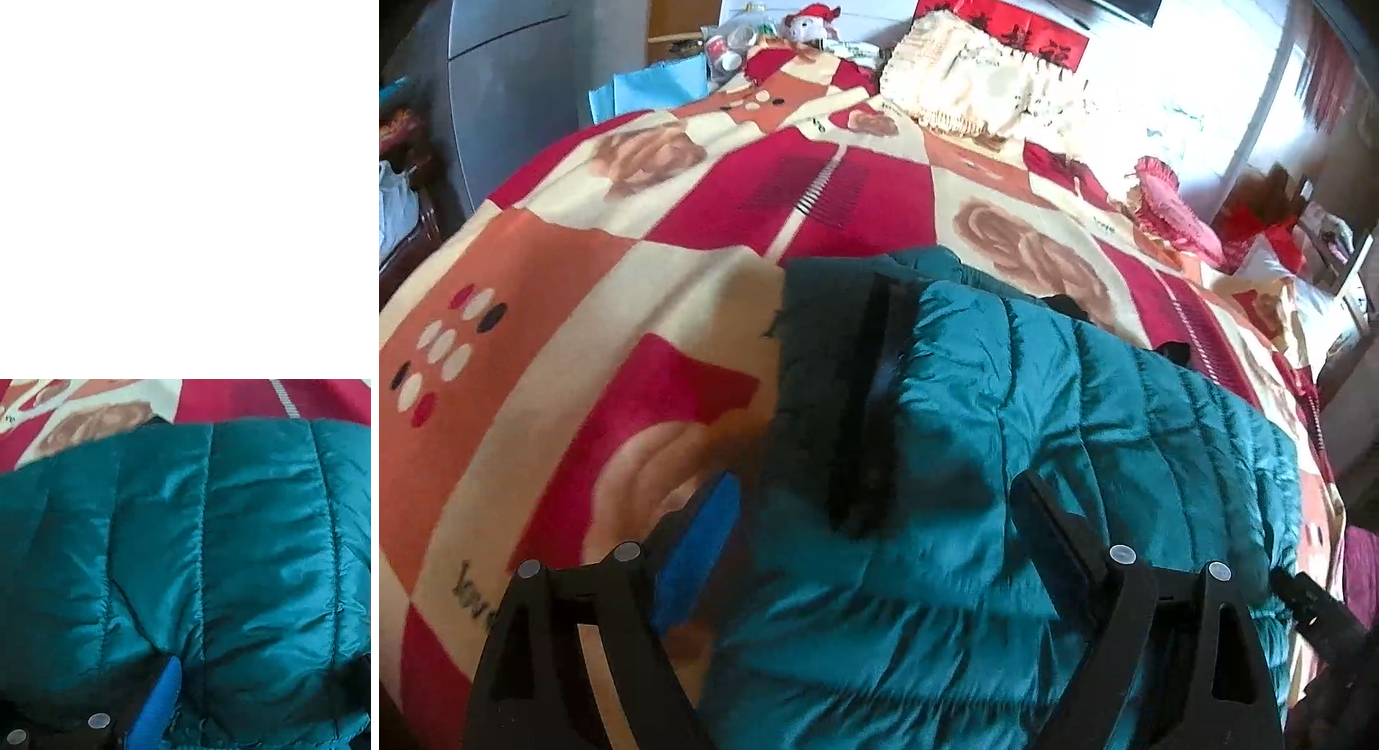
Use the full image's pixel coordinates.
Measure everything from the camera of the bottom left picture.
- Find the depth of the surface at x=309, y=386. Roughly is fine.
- Approx. 32 cm.
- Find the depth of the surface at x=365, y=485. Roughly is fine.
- Approx. 12 cm.
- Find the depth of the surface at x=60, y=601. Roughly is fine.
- Approx. 13 cm.
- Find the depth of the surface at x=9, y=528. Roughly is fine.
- Approx. 15 cm.
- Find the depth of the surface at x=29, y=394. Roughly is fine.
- Approx. 67 cm.
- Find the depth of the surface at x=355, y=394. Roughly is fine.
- Approx. 29 cm.
